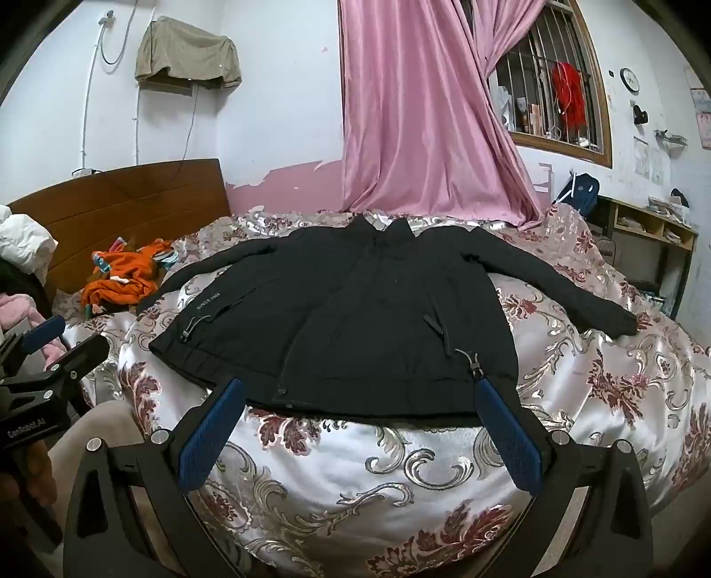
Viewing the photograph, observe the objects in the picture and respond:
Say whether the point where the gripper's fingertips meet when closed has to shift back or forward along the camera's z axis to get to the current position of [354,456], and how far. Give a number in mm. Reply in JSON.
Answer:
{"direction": "forward", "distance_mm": 124}

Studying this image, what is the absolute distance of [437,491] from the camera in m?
0.211

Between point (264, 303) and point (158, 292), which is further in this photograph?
point (158, 292)

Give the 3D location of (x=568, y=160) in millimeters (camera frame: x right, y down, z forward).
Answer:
(1293, -855, 1131)

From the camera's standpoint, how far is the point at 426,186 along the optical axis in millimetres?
1399

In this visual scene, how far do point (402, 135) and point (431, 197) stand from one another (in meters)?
0.378

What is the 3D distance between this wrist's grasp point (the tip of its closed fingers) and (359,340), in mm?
206

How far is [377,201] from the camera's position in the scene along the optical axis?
143.3cm

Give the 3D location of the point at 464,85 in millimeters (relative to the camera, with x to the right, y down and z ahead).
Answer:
(565, -1132, 1026)

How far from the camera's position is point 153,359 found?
30.7cm

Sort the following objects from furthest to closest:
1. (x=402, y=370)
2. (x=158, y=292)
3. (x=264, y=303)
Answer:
(x=158, y=292)
(x=264, y=303)
(x=402, y=370)

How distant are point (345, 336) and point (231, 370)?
15.5 centimetres

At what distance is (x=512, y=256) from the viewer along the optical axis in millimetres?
511

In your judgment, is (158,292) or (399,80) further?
(399,80)

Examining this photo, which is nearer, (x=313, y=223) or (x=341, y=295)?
(x=341, y=295)

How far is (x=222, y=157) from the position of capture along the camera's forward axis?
1526 millimetres

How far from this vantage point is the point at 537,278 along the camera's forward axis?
0.452 meters

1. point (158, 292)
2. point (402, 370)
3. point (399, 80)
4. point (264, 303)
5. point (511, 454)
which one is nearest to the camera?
point (511, 454)

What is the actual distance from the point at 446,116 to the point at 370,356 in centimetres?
136.8

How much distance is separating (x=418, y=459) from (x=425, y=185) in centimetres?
144.8

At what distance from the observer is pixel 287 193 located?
159.2 centimetres

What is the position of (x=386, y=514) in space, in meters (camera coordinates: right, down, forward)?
(0.029, 0.212, 0.208)

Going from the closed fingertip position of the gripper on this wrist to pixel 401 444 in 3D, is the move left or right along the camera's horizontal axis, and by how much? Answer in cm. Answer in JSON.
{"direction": "right", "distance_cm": 4.5}

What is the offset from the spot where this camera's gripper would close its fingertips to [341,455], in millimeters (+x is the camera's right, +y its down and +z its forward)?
(-17, 128, 127)

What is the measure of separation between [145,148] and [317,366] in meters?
1.505

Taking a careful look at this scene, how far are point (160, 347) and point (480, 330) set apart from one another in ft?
1.428

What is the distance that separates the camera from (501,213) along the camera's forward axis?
124.3 centimetres
